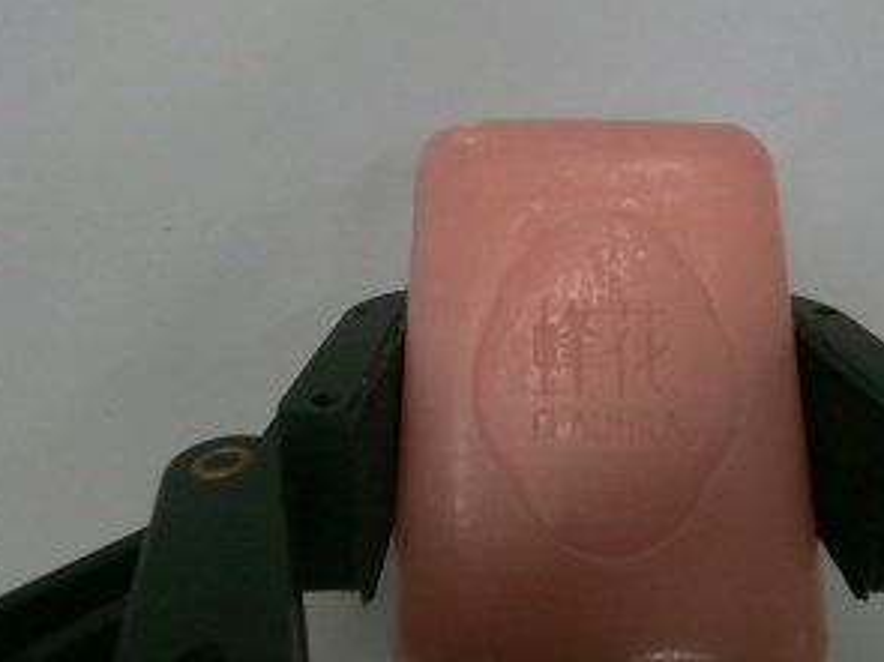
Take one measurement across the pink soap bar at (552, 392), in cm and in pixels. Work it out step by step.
True size: about 4.8 cm
Endpoints: (406, 392), (798, 392)
Apparent size = 798 - 406 = 392 px
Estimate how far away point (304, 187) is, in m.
0.120
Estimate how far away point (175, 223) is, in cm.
11.8
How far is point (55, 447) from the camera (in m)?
0.107
